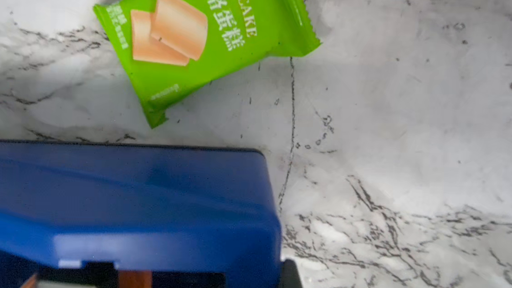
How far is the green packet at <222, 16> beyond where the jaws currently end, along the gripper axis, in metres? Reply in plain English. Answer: Moving straight along its axis, the tool tip reaches the level of the green packet at <222, 16> after 0.056 metres.
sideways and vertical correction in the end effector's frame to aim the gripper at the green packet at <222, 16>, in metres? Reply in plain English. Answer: To center the green packet at <222, 16> on the tool axis, the gripper moves 0.009 metres left and 0.066 metres up.
